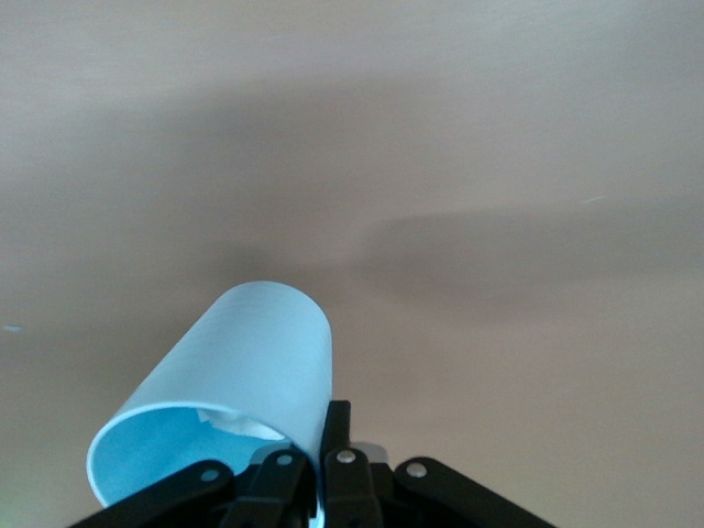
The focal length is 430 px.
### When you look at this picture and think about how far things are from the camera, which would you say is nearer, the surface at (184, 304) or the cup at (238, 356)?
The cup at (238, 356).

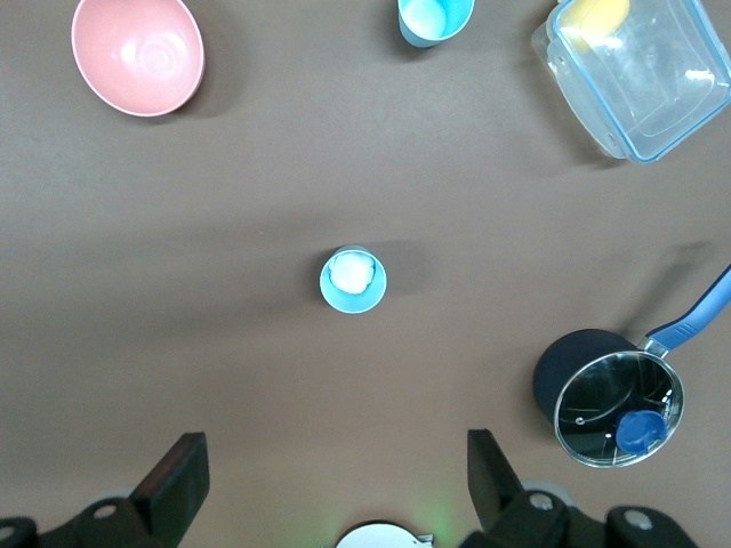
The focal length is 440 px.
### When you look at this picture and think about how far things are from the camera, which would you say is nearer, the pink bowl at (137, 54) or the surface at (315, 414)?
The pink bowl at (137, 54).

